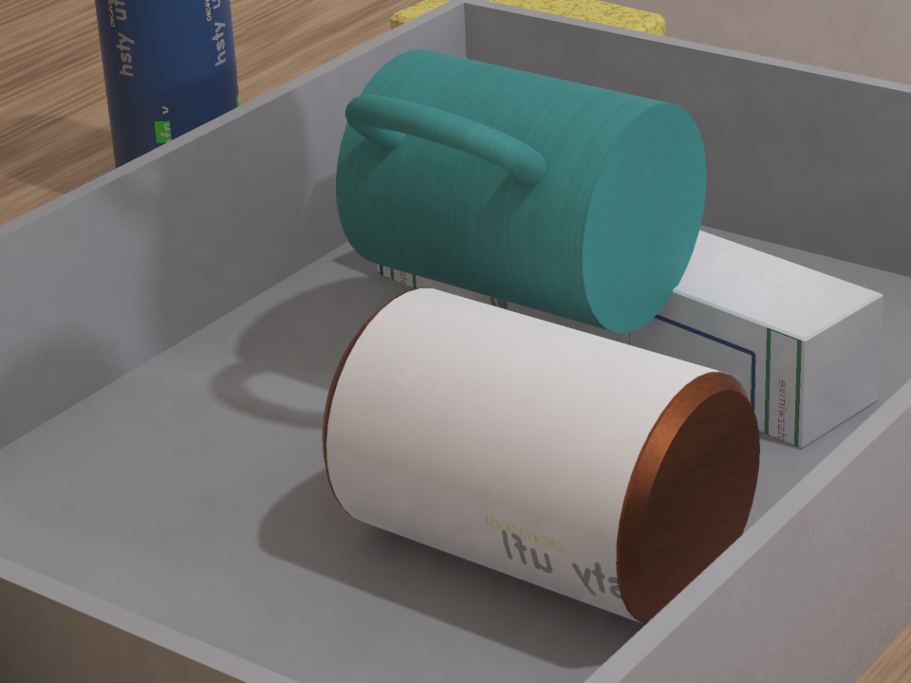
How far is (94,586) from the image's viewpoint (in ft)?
2.22

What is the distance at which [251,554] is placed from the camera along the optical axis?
2.257ft

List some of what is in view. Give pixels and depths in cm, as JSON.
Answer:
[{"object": "can", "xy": [540, 450], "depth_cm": 62.0}]

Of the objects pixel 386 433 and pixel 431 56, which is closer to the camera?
pixel 386 433

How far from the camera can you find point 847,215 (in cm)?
83.8

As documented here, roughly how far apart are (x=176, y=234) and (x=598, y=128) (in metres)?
0.18

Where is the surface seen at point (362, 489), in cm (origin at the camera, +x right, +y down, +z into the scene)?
(-2.7, 4.3, 66.0)

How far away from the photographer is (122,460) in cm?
74.1

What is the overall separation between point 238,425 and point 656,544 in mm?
193

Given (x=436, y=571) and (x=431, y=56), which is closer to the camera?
(x=436, y=571)

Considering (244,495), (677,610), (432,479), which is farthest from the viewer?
(244,495)

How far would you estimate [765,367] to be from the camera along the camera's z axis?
72.6 cm

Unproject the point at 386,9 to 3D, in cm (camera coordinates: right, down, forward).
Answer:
(-3.4, -16.5, 112.5)

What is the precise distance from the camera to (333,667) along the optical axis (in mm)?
635

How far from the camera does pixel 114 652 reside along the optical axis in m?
0.54

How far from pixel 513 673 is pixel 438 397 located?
80 mm

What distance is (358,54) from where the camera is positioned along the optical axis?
0.86 meters

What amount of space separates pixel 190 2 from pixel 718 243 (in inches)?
9.37
